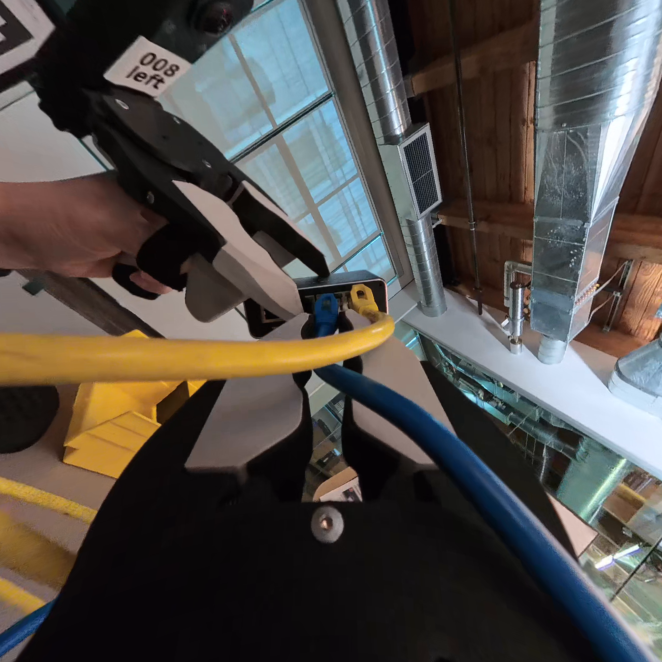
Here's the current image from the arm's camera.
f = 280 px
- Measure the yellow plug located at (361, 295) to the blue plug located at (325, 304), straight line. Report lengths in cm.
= 2.5
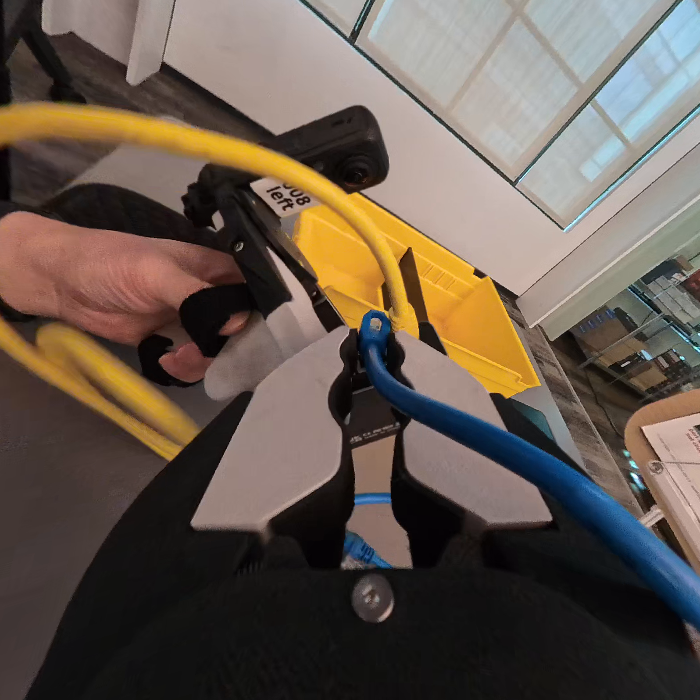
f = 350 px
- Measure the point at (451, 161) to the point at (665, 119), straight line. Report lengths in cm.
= 161.1
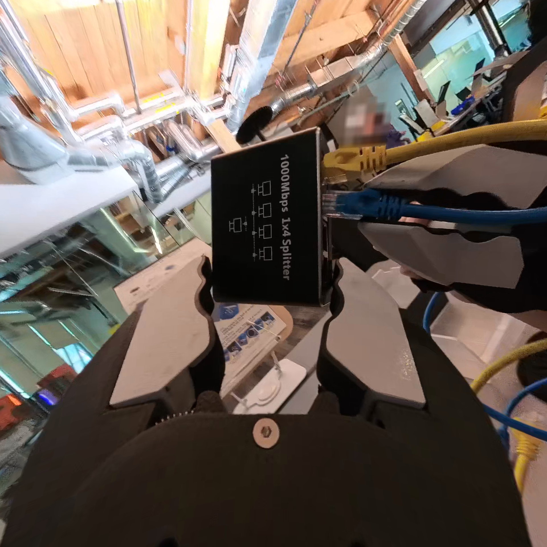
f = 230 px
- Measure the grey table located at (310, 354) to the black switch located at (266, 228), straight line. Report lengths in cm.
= 64.8
